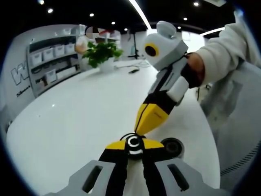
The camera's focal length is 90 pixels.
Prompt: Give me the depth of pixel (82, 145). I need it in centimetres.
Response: 13.3 centimetres.

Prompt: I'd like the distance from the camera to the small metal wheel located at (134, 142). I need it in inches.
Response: 4.8 inches.

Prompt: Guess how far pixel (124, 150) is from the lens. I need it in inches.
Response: 3.2 inches.

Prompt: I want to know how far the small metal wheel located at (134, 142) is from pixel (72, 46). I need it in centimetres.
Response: 248.9 centimetres.

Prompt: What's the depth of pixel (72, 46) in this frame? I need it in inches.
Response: 57.8 inches.

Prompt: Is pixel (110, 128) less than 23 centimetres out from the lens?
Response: Yes.

